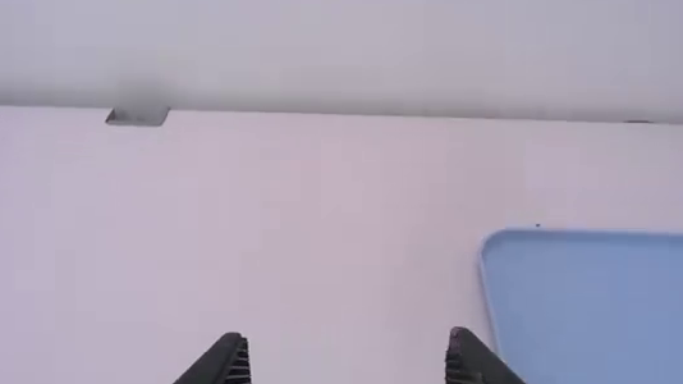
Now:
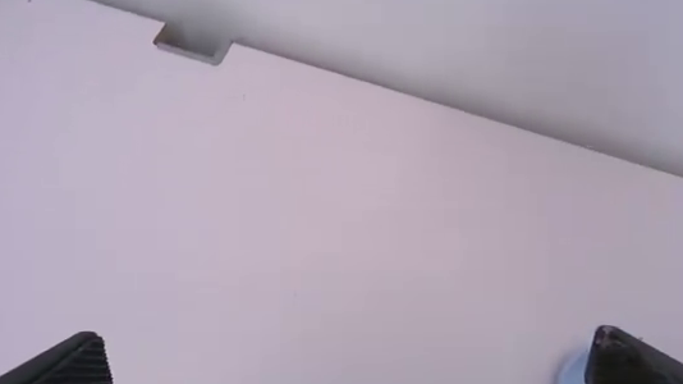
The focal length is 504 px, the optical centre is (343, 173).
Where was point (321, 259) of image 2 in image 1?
[271, 226]
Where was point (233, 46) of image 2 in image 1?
[170, 112]
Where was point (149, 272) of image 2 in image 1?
[129, 264]
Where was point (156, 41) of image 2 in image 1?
[107, 121]
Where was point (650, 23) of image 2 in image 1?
[462, 6]
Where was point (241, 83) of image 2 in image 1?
[182, 132]
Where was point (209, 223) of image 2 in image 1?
[174, 222]
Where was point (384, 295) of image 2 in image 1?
[328, 238]
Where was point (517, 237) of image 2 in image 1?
[424, 180]
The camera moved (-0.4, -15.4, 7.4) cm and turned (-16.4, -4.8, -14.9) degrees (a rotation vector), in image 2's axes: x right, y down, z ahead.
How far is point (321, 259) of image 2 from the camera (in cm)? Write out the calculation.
Same point in image 1: (271, 226)
Lens distortion: small
With the camera's turn undone = (271, 226) rotated by (16.4, 4.8, 14.9) degrees = (320, 67)
Shift in y = 67 - 259 = -192 px
Pixels from centre = 67 - 173 = -106 px
Depth = (focal length * move down - pixels from centre * move ahead) / shift = (504 * (-15.4) - (-106) * 7.4) / (-192) = (-7761.6 - (-784.4)) / (-192) = -6977.2 / (-192) = 36.3 cm
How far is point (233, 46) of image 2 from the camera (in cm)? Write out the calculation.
Same point in image 1: (170, 112)
Lens distortion: small
With the camera's turn undone = (170, 112) rotated by (16.4, 4.8, 14.9) degrees = (244, -81)
Shift in y = -81 - 46 = -127 px
Pixels from centre = -81 - 173 = -254 px
Depth = (focal length * move down - pixels from centre * move ahead) / shift = (504 * (-15.4) - (-254) * 7.4) / (-127) = (-7761.6 - (-1879.6)) / (-127) = -5882 / (-127) = 46.3 cm
